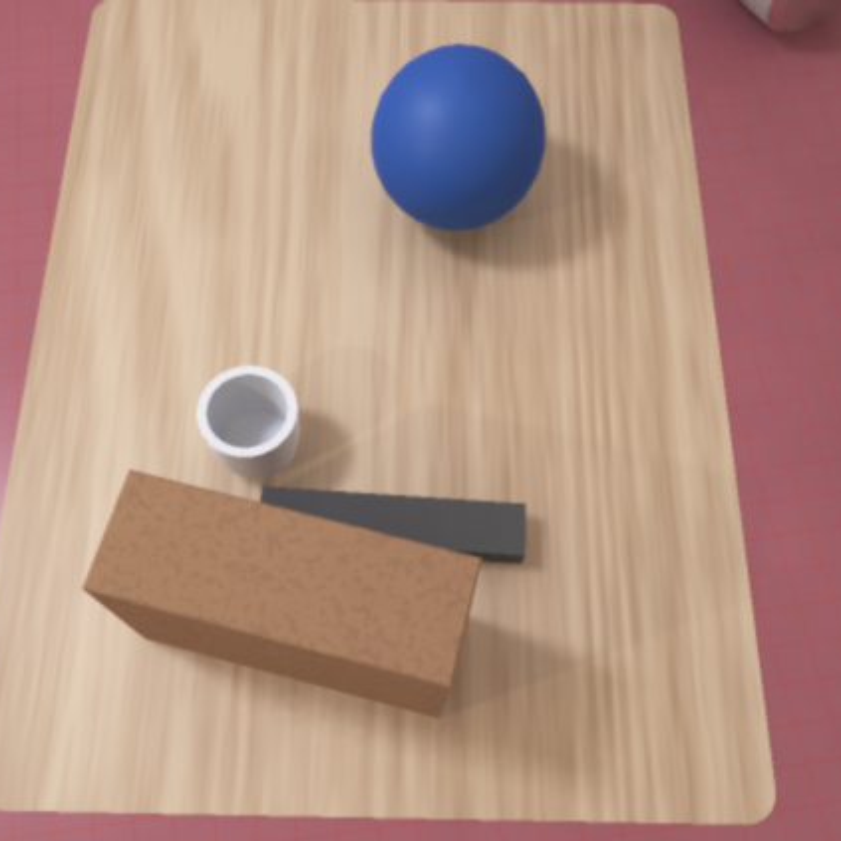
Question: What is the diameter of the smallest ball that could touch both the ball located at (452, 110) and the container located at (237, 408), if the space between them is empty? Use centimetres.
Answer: roughly 8.4 centimetres

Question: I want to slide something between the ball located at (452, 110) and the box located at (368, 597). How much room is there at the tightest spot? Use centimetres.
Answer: roughly 13.7 centimetres

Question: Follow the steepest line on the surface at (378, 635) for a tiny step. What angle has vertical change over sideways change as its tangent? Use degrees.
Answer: roughly 0 degrees

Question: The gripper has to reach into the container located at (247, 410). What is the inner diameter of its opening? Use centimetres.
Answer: roughly 2.8 centimetres

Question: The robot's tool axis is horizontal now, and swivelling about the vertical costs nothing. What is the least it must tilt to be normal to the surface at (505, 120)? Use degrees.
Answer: roughly 52 degrees

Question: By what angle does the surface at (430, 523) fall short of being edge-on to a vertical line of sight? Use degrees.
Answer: roughly 90 degrees

